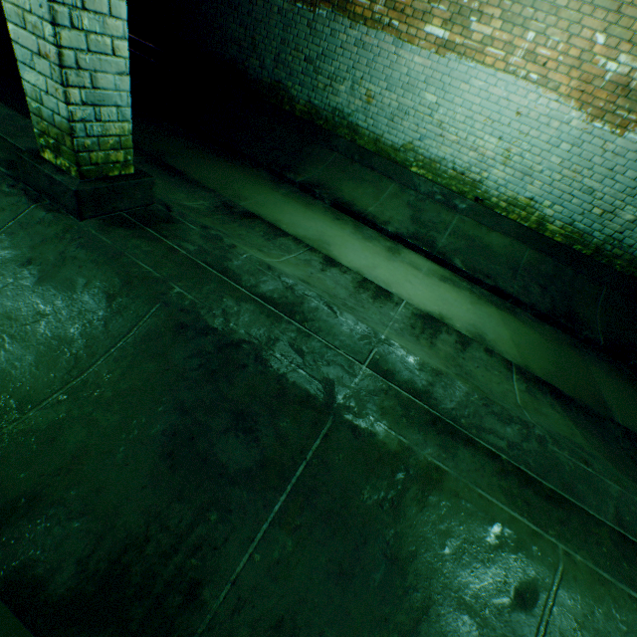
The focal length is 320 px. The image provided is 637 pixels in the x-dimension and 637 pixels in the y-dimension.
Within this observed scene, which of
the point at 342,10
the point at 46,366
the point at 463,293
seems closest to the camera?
the point at 46,366

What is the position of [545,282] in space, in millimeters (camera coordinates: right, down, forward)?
(3568, -570, 4996)

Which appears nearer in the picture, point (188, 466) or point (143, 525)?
point (143, 525)

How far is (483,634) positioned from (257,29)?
8.22 metres

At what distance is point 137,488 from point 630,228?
22.0 ft

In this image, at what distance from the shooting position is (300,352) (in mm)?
1973

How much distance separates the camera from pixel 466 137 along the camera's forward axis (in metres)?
5.13

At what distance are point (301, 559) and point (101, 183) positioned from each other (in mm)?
2634

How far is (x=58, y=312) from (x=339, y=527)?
1994 millimetres

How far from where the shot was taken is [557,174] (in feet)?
15.8

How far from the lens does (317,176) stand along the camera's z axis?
221 inches

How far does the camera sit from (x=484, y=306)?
4297mm

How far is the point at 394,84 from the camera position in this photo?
524 cm

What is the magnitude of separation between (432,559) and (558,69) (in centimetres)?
593

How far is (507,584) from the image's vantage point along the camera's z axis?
4.81 ft

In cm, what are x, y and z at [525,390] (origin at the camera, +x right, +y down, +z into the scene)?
(191, 67, 295)

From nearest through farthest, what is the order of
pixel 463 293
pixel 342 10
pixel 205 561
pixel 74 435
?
pixel 205 561, pixel 74 435, pixel 463 293, pixel 342 10

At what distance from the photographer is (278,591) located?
4.44ft

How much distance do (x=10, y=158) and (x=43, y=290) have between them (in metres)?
1.46

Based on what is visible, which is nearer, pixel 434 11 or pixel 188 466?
pixel 188 466

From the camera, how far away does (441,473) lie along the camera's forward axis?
5.44 feet

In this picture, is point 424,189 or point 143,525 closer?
point 143,525

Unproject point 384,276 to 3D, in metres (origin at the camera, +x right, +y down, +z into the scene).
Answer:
(0.84, -0.54, 4.05)
